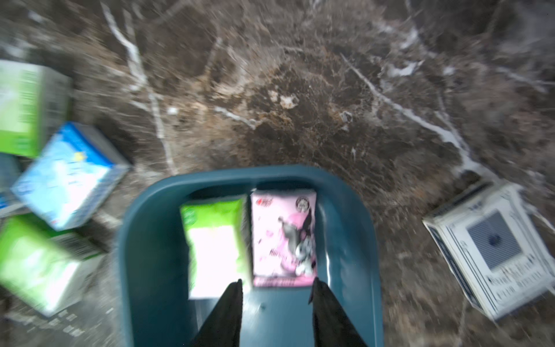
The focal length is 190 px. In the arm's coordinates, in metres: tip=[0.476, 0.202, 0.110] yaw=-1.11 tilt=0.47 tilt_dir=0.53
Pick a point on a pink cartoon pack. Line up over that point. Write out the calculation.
Pink cartoon pack: pixel (283, 237)
Where the gripper would land: (278, 247)
Gap right in the image ≈ 0.004 m
Gap up in the image ≈ 0.008 m
Image right, in the arm's axes = (cos(yaw), sin(yaw)) = (cos(-1.11), sin(-1.11)) = (0.445, -0.896)
Image up, in the arm's axes = (-sin(yaw), cos(yaw)) = (0.896, 0.445)
Move = gap right × image right + gap up × image up = 0.004 × (0.445, -0.896) + 0.008 × (0.896, 0.445) = (0.009, 0.000) m
New position = tip + move = (0.476, 0.202) + (0.009, 0.000) = (0.485, 0.202) m
Length of the move = √(0.009² + 0.000²) = 0.009 m
Already lined up (within 0.02 m)? 0.009 < 0.02, so yes
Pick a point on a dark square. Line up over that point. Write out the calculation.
Dark square: pixel (493, 249)
Where the gripper would land: (278, 247)
Gap right in the image ≈ 0.175 m
Gap up in the image ≈ -0.002 m
Image right, in the arm's axes = (cos(yaw), sin(yaw)) = (cos(-1.11), sin(-1.11)) = (0.445, -0.896)
Image up, in the arm's axes = (-sin(yaw), cos(yaw)) = (0.896, 0.445)
Move = gap right × image right + gap up × image up = 0.175 × (0.445, -0.896) + (-0.002) × (0.896, 0.445) = (0.076, -0.158) m
New position = tip + move = (0.476, 0.202) + (0.076, -0.158) = (0.552, 0.044) m
Length of the move = √(0.076² + (-0.158)²) = 0.175 m
Already lined up (within 0.02 m)? 0.175 ≥ 0.02, so no
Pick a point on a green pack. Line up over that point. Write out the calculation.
Green pack: pixel (215, 243)
Where the gripper would land: (278, 247)
Gap right in the image ≈ -0.049 m
Gap up in the image ≈ 0.002 m
Image right, in the arm's axes = (cos(yaw), sin(yaw)) = (cos(-1.11), sin(-1.11)) = (0.445, -0.896)
Image up, in the arm's axes = (-sin(yaw), cos(yaw)) = (0.896, 0.445)
Move = gap right × image right + gap up × image up = -0.049 × (0.445, -0.896) + 0.002 × (0.896, 0.445) = (-0.020, 0.045) m
New position = tip + move = (0.476, 0.202) + (-0.020, 0.045) = (0.456, 0.247) m
Length of the move = √((-0.020)² + 0.045²) = 0.049 m
Already lined up (within 0.02 m)? 0.049 ≥ 0.02, so no
